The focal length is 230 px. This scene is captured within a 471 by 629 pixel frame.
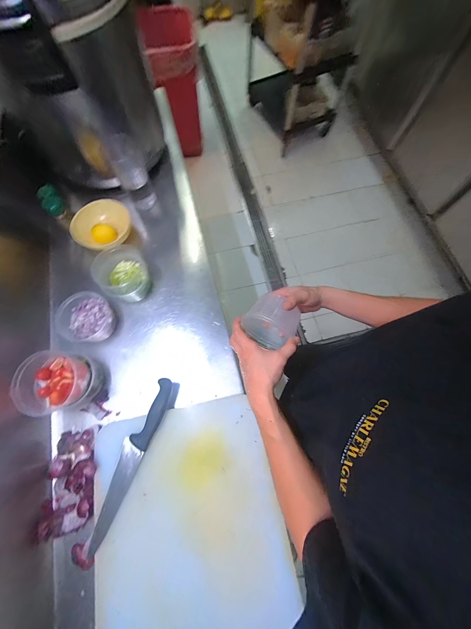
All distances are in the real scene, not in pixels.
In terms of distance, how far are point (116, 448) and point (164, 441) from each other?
0.344 ft

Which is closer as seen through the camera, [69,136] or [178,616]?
[178,616]

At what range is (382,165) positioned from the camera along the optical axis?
160.9 cm

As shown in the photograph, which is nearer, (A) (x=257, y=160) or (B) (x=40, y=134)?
(B) (x=40, y=134)

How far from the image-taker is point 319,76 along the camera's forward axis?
1322 millimetres

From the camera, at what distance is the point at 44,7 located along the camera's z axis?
1.224ft

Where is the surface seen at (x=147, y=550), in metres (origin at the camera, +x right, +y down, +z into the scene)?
(-0.157, 0.419, 0.411)

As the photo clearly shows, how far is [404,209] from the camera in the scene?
1630mm

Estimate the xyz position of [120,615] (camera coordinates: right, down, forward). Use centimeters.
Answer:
(-18.8, 49.2, 37.7)

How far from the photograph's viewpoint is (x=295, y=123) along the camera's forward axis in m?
1.515

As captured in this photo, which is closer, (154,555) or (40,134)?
(154,555)

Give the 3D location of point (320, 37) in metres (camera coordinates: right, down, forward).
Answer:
(0.409, -1.335, 1.116)

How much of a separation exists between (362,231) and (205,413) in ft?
5.309

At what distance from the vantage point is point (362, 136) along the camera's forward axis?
5.342 feet

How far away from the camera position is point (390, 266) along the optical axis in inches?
54.72

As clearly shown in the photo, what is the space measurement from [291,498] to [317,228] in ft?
5.357

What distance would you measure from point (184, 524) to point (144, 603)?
0.119 metres

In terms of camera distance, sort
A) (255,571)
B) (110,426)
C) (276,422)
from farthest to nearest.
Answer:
(110,426) > (255,571) > (276,422)

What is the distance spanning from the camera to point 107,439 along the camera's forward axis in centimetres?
48.5

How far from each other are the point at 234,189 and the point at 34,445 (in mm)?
1659

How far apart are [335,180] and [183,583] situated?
2161mm

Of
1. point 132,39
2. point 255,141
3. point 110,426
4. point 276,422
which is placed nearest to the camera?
point 276,422

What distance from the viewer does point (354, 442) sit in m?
0.214
